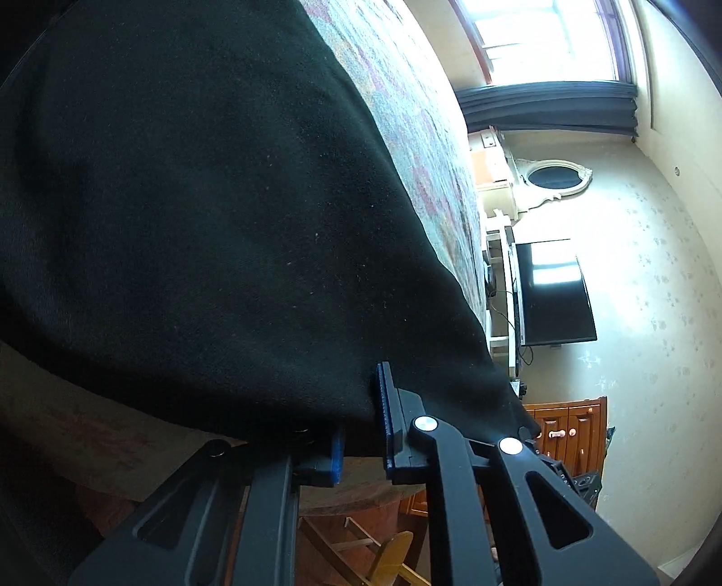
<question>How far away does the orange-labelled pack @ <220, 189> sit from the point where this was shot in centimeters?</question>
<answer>I don't see the orange-labelled pack anywhere in the frame.</answer>
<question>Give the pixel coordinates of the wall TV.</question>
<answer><555, 293></answer>
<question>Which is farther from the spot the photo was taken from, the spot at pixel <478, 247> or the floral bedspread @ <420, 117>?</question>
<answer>The spot at pixel <478, 247>.</answer>
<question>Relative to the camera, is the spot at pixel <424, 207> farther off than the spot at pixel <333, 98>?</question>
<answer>Yes.</answer>
